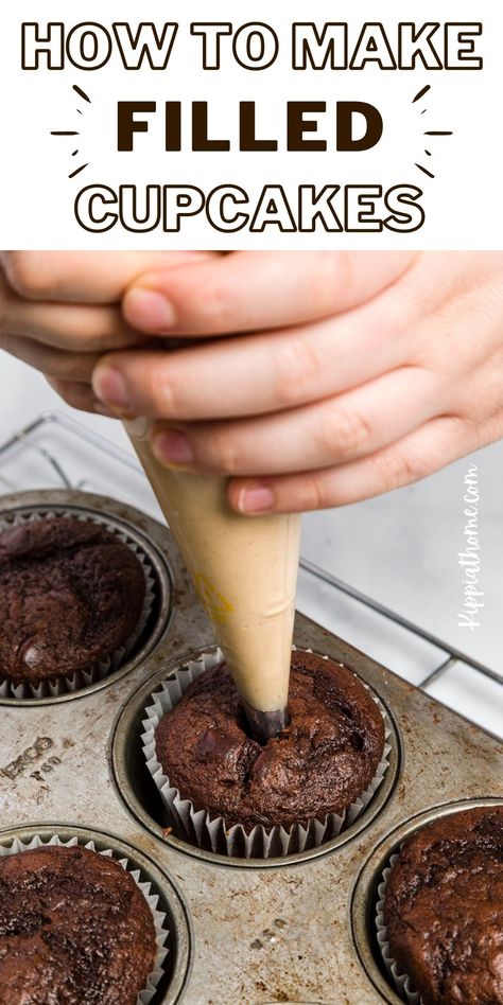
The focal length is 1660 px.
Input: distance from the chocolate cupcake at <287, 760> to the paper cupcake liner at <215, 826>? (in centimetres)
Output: 2.7 cm
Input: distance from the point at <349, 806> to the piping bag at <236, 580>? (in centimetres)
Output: 9.5 cm
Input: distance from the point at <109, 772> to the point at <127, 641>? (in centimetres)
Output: 6.0 cm
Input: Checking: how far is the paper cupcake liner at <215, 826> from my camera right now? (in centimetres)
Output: 45.5 cm
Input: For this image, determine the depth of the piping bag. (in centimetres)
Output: 39.6 cm
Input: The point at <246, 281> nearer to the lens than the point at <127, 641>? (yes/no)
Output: Yes
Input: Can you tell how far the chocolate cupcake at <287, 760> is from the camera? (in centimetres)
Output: 45.5 cm
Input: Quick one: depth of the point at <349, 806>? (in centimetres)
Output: 45.8 cm
